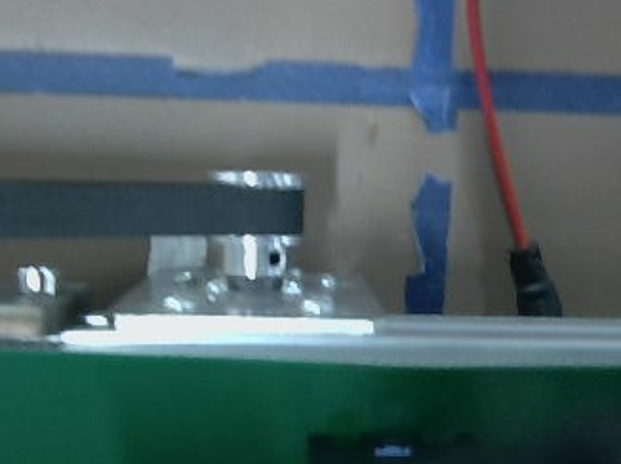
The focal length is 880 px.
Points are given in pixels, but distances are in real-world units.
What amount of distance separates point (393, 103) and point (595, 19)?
0.175 ft

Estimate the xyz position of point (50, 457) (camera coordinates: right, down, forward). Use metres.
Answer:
(-0.045, 0.039, 0.151)

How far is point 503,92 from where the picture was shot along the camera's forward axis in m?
0.219

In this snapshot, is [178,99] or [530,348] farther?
[178,99]

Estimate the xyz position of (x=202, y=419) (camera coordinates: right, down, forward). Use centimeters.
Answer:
(-1.9, 3.2, 15.1)

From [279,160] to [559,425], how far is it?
98 millimetres

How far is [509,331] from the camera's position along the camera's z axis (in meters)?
0.159

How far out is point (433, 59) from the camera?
21.8 centimetres

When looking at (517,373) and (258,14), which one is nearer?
(517,373)

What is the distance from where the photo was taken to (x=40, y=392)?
0.150m

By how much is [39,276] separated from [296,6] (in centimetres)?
9.6

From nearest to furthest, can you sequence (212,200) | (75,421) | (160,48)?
(75,421)
(212,200)
(160,48)

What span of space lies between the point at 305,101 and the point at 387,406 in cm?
9.2

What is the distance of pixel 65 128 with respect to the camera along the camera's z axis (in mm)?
216

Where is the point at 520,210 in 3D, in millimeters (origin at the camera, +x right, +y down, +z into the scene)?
(53, -5, 222)

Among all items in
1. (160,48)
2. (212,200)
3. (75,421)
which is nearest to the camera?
(75,421)

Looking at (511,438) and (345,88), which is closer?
(511,438)

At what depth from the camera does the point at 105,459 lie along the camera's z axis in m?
0.151

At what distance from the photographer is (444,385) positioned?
5.96 inches

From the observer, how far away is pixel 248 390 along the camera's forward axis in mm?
151

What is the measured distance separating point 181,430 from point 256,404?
14 mm

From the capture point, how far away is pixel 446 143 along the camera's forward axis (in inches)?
8.65

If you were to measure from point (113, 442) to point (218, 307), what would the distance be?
30 mm
